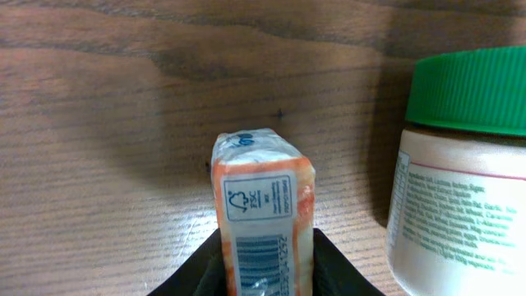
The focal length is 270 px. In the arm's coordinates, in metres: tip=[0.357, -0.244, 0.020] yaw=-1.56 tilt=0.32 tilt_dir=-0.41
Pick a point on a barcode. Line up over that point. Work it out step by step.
Barcode: pixel (261, 250)
Spot straight below the gripper: (262, 242)
Gap right in the picture ≈ -0.004 m
Gap up in the picture ≈ 0.012 m (as if seen from straight overhead; perspective puts the point's pixel below the landing spot)
Picture right, in the arm's axes = (cos(yaw), sin(yaw)) = (cos(-1.56), sin(-1.56)) = (0.011, -1.000)
Picture up, in the arm's axes = (-sin(yaw), cos(yaw)) = (1.000, 0.011)
Move = gap right * picture right + gap up * picture up = -0.004 * (0.011, -1.000) + 0.012 * (1.000, 0.011) = (0.012, 0.004) m
New position = tip + move = (0.357, -0.244) + (0.012, 0.004) = (0.369, -0.240) m
Distance to move = sqrt(0.012^2 + 0.004^2) = 0.013 m
Lined up to begin with (within 0.02 m)? 0.013 < 0.02, so yes
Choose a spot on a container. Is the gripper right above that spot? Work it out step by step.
Container: pixel (455, 247)
Spot straight below the gripper: (262, 242)
Gap right in the picture ≈ 0.053 m
Gap up in the picture ≈ 0.007 m
Picture right, in the arm's axes = (cos(yaw), sin(yaw)) = (cos(-1.56), sin(-1.56)) = (0.011, -1.000)
Picture up, in the arm's axes = (-sin(yaw), cos(yaw)) = (1.000, 0.011)
Move = gap right * picture right + gap up * picture up = 0.053 * (0.011, -1.000) + 0.007 * (1.000, 0.011) = (0.008, -0.053) m
New position = tip + move = (0.357, -0.244) + (0.008, -0.053) = (0.365, -0.297) m
Distance to move = sqrt(0.008^2 + (-0.053)^2) = 0.054 m
Lined up (within 0.02 m)? 0.054 >= 0.02, so no
